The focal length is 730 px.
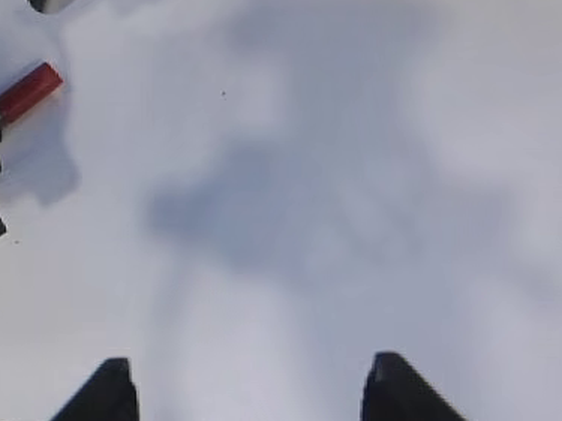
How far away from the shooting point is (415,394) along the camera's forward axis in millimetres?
102

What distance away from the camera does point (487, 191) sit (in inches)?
13.77

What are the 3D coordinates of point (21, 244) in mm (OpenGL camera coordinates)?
(-122, -16, -343)

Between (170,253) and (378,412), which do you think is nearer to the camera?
(378,412)

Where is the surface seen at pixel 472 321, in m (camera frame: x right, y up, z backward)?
(0.088, -0.051, -0.340)

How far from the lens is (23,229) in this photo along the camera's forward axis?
1.130ft

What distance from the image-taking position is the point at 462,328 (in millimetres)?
340

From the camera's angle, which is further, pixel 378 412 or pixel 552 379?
pixel 552 379

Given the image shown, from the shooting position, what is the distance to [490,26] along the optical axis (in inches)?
14.27

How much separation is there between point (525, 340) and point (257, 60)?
0.181 metres

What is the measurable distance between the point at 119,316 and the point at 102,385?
0.241m

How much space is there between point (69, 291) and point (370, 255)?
142mm

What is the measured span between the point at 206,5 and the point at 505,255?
0.187 m

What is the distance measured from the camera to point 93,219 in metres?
0.346

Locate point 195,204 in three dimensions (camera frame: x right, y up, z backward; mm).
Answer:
(-41, 3, -347)

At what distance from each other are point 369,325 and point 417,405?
0.796ft

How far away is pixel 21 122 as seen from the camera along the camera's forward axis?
0.352 m

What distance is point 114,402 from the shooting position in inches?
3.87

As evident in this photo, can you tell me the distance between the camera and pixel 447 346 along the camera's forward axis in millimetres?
338

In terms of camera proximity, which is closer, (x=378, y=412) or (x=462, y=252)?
(x=378, y=412)

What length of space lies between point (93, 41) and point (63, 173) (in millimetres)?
67
